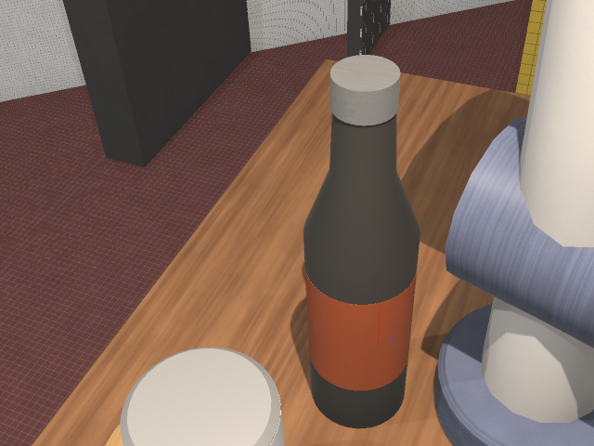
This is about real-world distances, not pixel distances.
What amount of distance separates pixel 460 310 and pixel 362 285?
6.94 inches

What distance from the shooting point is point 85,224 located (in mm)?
1982

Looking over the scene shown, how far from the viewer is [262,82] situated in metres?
2.481

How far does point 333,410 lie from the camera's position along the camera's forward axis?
17.31 inches

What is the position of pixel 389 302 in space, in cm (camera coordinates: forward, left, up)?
(37.0, -4.7, -4.0)

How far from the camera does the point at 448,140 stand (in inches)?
25.84

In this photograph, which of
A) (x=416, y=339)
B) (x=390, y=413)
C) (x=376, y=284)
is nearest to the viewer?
(x=376, y=284)

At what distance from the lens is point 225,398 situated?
0.335m

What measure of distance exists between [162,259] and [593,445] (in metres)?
1.562

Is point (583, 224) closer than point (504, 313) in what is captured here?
Yes

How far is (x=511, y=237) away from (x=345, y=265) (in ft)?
0.257

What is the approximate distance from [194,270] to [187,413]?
22.7 cm

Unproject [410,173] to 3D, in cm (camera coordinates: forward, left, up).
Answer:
(62.5, -9.8, 4.3)

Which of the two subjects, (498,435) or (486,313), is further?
(486,313)

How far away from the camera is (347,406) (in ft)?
1.412

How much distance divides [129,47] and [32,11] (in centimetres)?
57.0

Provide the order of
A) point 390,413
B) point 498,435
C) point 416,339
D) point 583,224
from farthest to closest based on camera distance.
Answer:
point 416,339, point 390,413, point 498,435, point 583,224

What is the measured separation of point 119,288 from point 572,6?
5.438 ft

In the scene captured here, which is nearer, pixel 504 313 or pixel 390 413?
pixel 504 313

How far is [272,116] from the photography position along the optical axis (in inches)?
91.57

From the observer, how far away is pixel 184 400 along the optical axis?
33.5 centimetres

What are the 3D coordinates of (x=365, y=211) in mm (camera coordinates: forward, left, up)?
(339, -32, 5)

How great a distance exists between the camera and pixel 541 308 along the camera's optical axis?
337 millimetres
